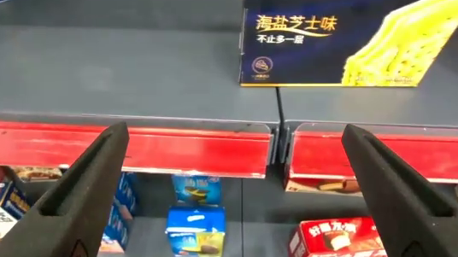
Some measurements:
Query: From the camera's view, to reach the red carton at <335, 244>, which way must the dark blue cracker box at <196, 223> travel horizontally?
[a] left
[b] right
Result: [b] right
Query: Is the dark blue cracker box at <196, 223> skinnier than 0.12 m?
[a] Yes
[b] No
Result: [a] Yes
